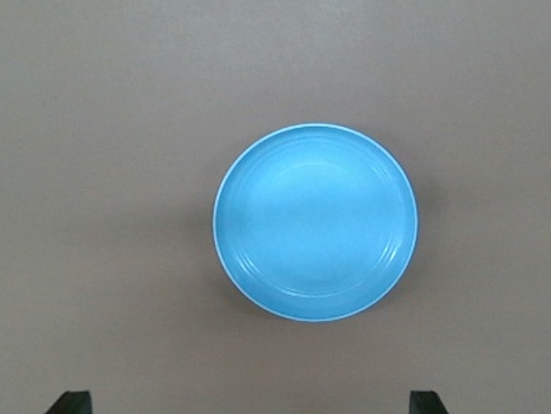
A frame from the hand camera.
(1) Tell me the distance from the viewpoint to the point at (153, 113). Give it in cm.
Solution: Approx. 52.3 cm
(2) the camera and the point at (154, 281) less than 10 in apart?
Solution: No
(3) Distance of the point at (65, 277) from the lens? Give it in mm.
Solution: Approx. 563 mm
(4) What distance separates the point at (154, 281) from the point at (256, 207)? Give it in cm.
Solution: Approx. 13.3 cm
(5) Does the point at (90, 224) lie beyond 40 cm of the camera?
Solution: Yes
